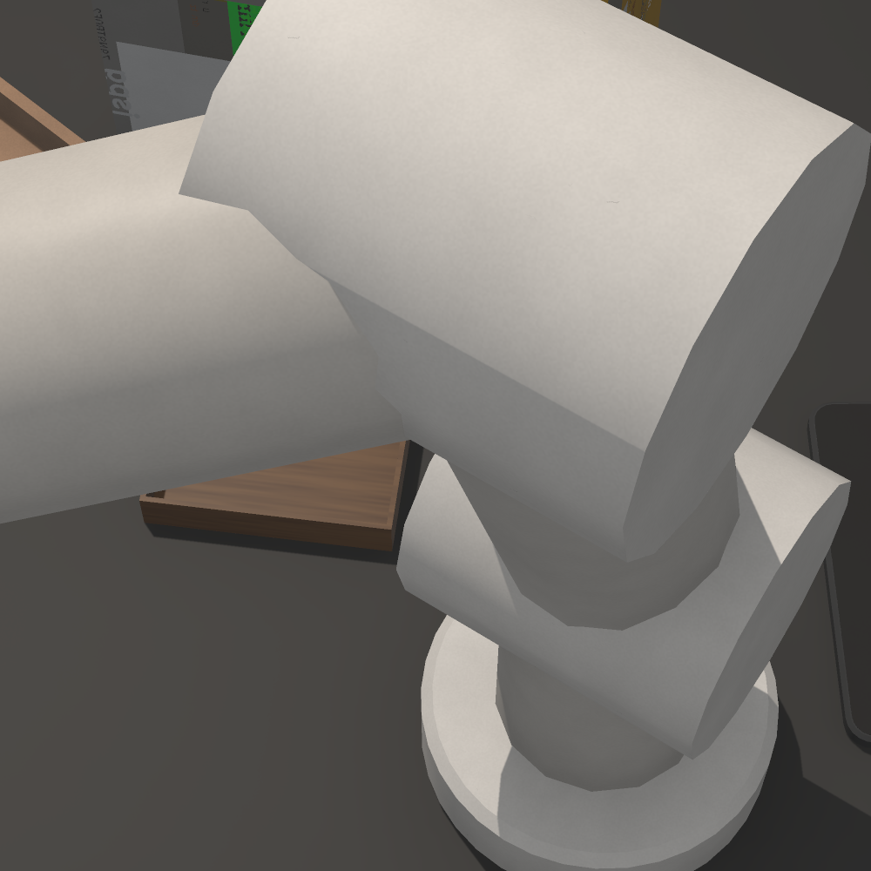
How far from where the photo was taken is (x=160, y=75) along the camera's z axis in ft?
2.84

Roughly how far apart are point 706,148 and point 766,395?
90mm

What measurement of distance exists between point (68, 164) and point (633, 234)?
118mm

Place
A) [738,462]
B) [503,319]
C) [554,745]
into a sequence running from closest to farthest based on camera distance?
1. [503,319]
2. [738,462]
3. [554,745]

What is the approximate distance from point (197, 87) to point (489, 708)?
27.1 cm

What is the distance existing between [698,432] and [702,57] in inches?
2.79

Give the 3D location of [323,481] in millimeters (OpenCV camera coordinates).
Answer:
(-43, 18, 860)

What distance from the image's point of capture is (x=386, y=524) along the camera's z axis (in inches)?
32.84

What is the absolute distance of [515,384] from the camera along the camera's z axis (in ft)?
1.33

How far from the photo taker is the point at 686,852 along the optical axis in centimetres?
75.4

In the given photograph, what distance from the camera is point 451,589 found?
666 mm

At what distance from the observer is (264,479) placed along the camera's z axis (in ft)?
2.82

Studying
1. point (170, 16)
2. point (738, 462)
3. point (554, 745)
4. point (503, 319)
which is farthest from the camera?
point (170, 16)

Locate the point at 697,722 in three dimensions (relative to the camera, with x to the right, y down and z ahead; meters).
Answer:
(0.075, 0.082, 0.639)

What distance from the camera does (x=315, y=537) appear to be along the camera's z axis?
84.6 cm

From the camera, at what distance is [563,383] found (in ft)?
1.31

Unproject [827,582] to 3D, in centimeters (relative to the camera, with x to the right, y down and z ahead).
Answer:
(14.6, 5.5, 83.5)

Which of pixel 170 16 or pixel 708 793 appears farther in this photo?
pixel 170 16

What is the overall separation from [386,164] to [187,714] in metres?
0.44

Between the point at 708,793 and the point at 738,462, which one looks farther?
the point at 708,793

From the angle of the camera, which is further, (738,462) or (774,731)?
(774,731)

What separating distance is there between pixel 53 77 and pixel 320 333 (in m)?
0.58

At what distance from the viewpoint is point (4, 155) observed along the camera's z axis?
942 mm
